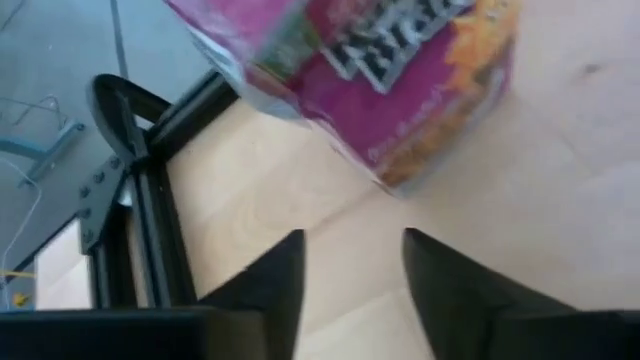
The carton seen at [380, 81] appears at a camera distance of nine centimetres.
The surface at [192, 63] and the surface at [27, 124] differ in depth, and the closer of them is the surface at [192, 63].
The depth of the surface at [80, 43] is two hundred fifty-seven centimetres.
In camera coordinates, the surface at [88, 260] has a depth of twenty-three centimetres.
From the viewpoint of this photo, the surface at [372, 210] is sixteen centimetres away.
